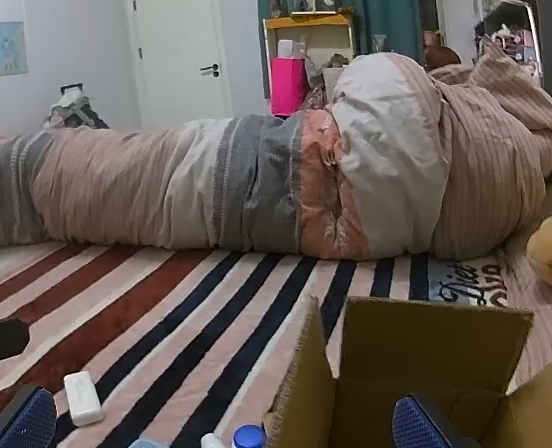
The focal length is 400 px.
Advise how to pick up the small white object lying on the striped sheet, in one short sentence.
Grip it gently across its narrow sides and lift it straight up.
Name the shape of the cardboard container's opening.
Rectangular
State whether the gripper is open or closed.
Open
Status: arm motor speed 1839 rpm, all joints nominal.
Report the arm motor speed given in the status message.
1839 rpm
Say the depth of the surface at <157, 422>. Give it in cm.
Around 35.9 cm.
